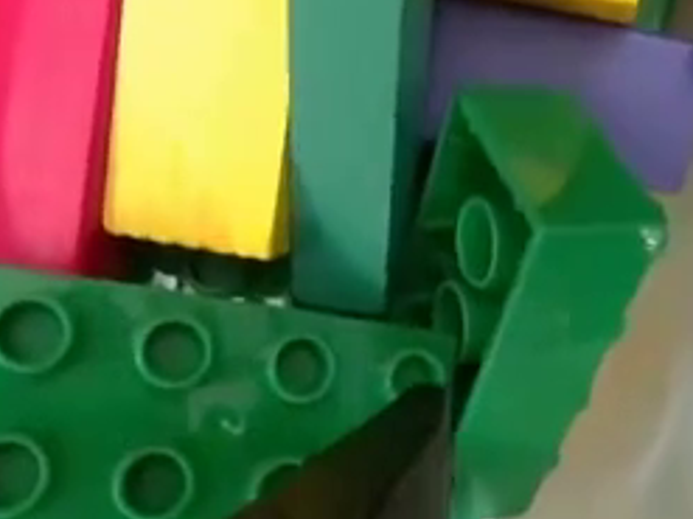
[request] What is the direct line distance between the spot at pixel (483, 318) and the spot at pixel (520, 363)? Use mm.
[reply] 9 mm
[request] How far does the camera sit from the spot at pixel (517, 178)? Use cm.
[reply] 11.5 cm
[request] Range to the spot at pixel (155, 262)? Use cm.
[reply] 14.3 cm
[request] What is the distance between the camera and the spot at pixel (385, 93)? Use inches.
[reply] 4.7 in
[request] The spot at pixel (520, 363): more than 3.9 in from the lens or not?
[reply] yes
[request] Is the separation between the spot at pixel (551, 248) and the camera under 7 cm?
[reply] no
